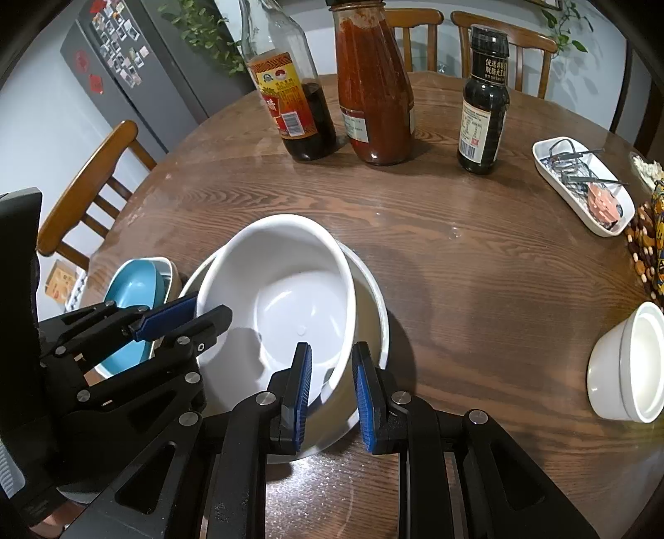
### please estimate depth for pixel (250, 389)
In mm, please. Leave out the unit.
157

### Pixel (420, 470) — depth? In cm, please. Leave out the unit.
4.7

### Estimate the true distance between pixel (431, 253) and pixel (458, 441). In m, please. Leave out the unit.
0.159

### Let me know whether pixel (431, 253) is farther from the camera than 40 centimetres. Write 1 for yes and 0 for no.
0

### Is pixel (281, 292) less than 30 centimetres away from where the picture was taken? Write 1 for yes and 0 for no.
1

